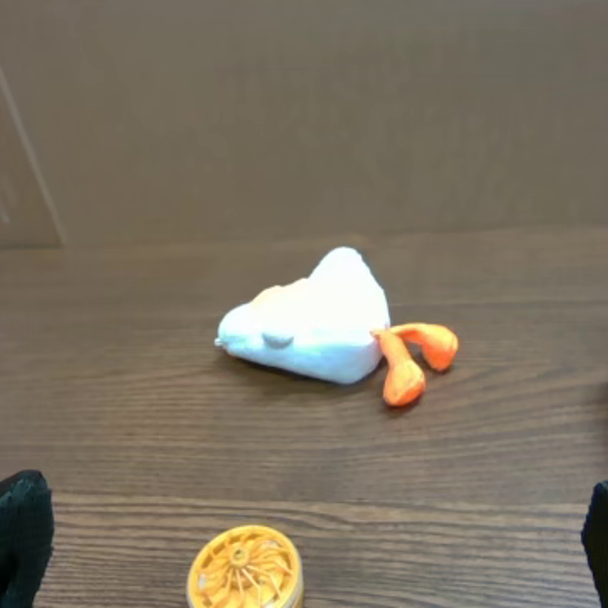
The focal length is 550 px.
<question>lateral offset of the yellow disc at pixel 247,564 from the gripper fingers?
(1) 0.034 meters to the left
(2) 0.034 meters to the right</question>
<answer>(1) 0.034 meters to the left</answer>
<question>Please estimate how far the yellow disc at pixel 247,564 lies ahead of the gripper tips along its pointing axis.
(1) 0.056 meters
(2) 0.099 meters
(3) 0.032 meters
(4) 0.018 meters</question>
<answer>(2) 0.099 meters</answer>
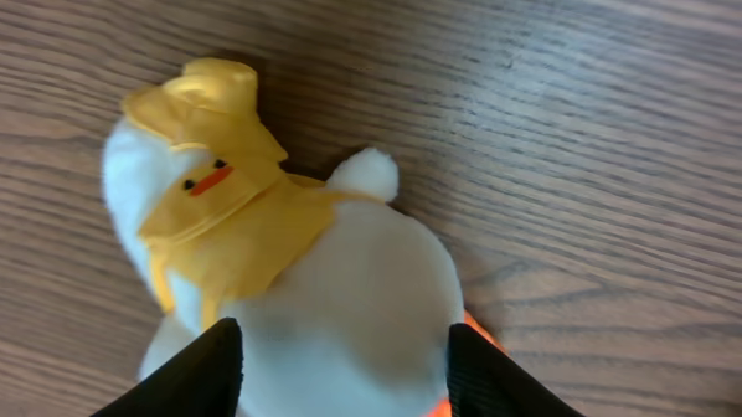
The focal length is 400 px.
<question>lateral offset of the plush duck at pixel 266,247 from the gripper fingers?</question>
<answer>0.019 meters to the left</answer>
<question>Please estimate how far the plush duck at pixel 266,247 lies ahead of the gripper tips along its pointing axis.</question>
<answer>0.014 meters</answer>
